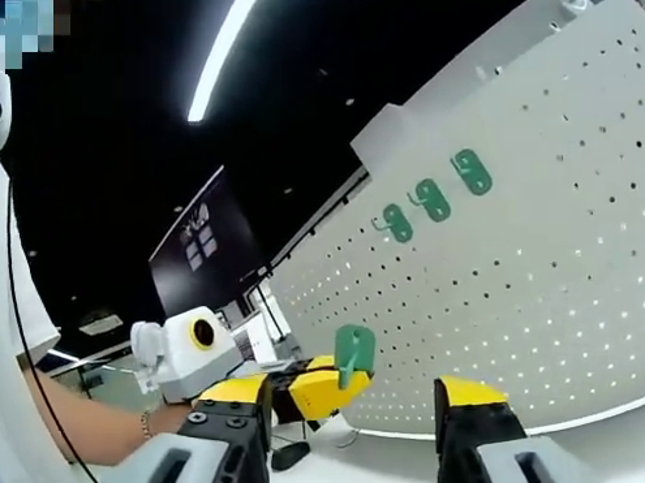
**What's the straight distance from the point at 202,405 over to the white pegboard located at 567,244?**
The distance is about 0.272 m.

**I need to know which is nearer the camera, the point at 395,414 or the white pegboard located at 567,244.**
The nearer one is the white pegboard located at 567,244.

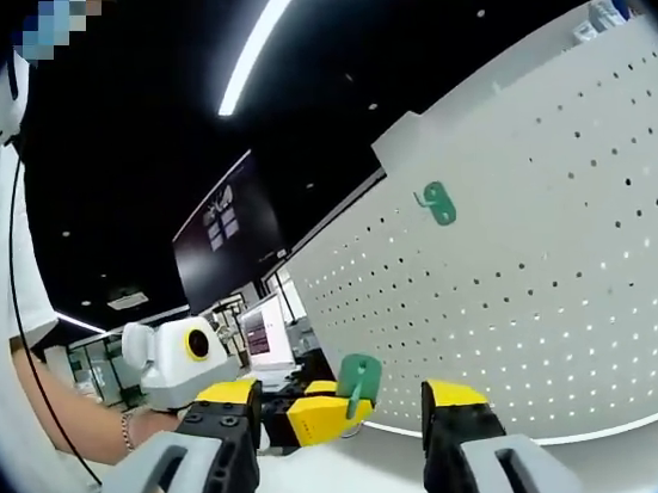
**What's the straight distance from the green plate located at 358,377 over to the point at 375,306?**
The distance is about 0.217 m.

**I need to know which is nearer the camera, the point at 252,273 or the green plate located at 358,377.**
The nearer one is the green plate located at 358,377.

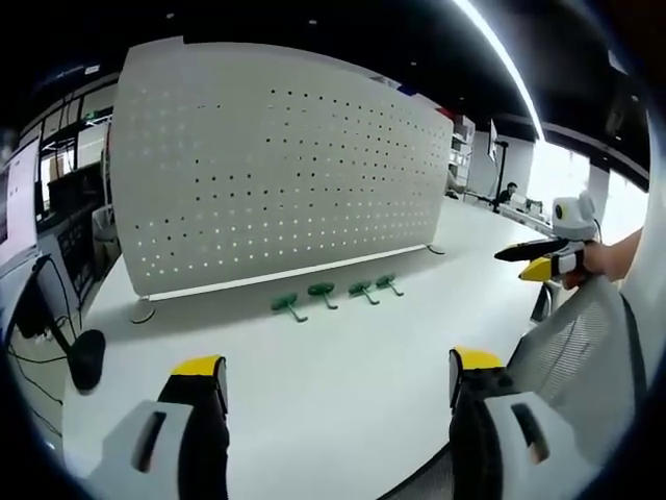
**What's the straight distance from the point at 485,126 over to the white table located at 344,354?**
The distance is about 5.852 m.

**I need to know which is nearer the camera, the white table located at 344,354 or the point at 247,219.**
The nearer one is the white table located at 344,354.

